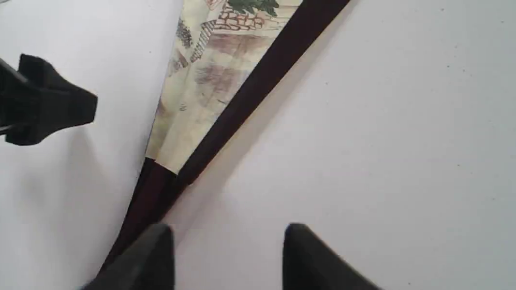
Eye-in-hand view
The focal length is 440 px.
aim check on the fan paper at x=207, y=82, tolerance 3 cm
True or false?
True
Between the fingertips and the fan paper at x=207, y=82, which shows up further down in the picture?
The fingertips
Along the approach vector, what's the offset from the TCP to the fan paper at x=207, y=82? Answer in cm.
21.8
